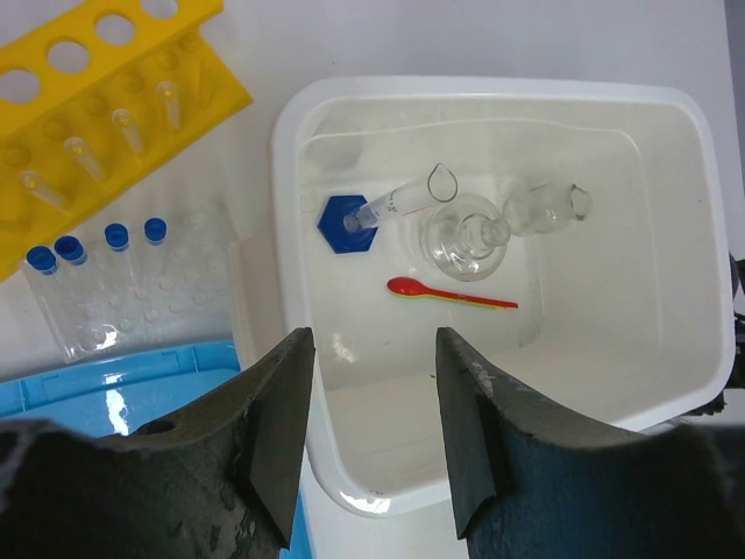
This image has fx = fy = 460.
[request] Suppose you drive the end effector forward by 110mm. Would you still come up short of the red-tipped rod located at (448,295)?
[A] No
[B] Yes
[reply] [B]
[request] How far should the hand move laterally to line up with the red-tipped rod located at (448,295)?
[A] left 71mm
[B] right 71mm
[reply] [B]
